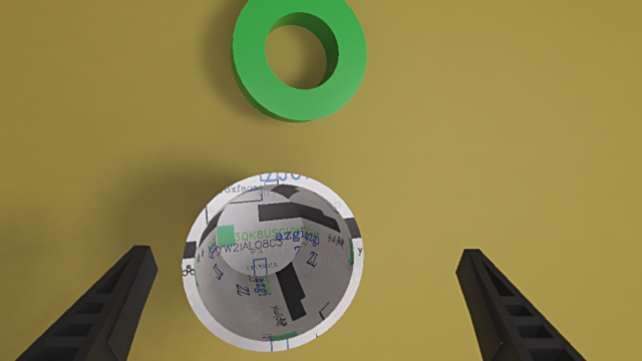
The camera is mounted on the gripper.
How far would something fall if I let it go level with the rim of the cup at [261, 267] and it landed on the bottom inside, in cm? 4.9 cm
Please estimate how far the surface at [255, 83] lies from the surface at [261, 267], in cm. 8.3 cm
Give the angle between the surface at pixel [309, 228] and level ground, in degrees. 78°
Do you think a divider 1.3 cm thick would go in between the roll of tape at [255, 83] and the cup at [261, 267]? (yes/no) Yes
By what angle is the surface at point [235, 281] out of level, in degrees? 78°
